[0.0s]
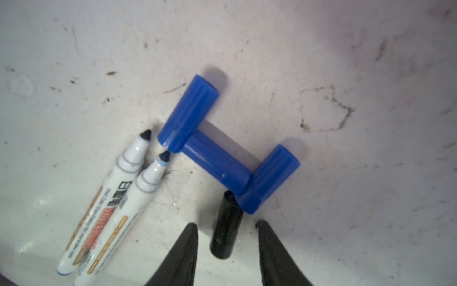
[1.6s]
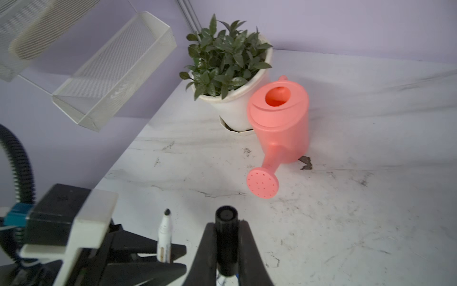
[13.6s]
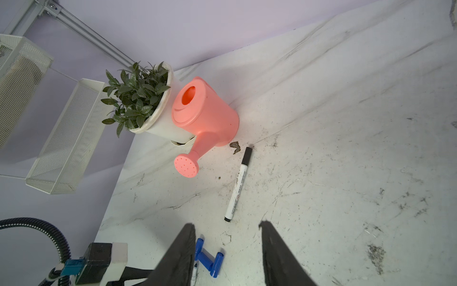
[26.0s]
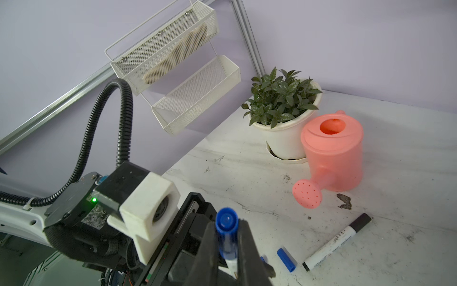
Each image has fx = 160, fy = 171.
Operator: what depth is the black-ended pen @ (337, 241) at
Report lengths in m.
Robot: around 0.269 metres
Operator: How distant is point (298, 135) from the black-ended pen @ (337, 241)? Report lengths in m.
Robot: around 0.189 metres
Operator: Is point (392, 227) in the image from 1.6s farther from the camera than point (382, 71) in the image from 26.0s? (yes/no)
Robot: no
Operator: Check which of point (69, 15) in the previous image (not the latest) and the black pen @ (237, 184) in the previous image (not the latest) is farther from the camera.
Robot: point (69, 15) in the previous image (not the latest)
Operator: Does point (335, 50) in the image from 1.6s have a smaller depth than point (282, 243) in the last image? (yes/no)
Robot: no
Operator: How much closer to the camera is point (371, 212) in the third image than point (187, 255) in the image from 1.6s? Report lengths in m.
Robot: 0.114 metres
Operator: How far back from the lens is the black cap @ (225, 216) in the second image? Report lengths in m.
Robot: around 0.082 metres
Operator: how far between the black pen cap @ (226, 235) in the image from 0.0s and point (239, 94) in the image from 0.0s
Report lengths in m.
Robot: around 0.071 metres
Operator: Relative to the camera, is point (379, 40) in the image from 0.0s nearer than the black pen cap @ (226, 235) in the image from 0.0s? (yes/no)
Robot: yes
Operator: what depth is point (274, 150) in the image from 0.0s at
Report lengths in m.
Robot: around 0.079 metres
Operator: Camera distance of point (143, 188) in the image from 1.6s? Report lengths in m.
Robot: around 0.447 metres
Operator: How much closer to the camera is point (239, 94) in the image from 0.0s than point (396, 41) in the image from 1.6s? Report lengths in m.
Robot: 0.231 metres
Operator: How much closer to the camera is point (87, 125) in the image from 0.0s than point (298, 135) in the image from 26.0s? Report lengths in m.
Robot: 0.257 metres
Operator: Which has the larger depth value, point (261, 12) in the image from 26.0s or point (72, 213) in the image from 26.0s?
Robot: point (261, 12) in the image from 26.0s
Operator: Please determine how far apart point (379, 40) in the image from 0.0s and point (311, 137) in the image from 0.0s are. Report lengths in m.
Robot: around 0.044 metres
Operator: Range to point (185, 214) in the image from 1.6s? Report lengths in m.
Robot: around 0.360 metres
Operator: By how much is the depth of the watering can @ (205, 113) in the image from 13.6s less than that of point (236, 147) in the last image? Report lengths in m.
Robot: 0.284 metres
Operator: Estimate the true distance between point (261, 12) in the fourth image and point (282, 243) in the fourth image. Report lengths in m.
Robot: around 0.664 metres
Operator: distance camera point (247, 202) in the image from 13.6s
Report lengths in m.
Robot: around 0.298 metres
